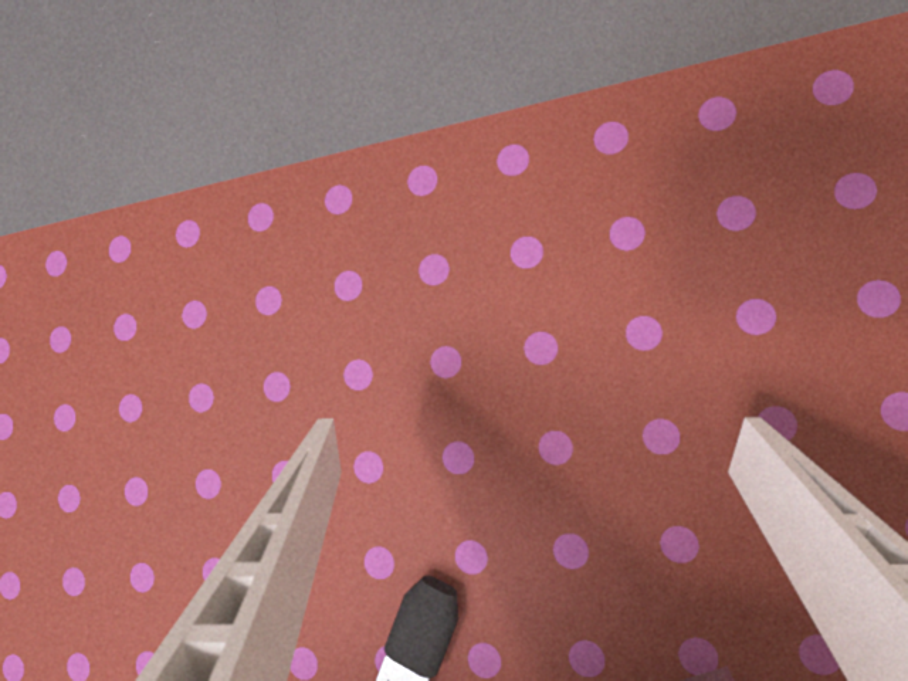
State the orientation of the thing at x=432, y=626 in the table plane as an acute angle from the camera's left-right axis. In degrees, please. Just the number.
69
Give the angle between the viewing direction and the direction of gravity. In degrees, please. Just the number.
14
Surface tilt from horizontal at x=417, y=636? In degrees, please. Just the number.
0
